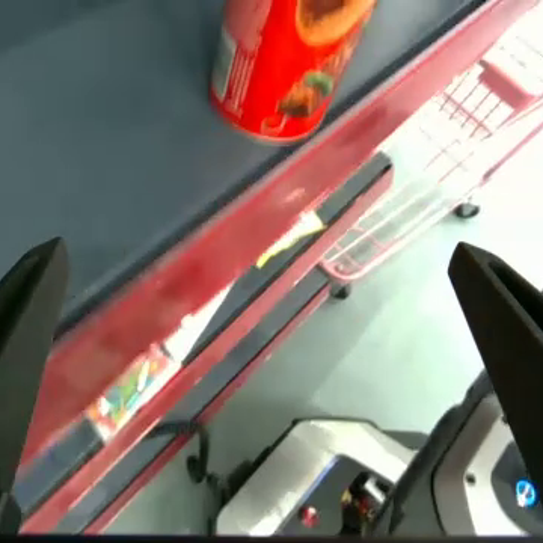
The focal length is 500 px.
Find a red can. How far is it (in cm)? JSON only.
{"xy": [288, 38], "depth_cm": 21.5}
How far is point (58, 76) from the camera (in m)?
0.259
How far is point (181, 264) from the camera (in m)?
0.228
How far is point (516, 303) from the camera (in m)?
0.095
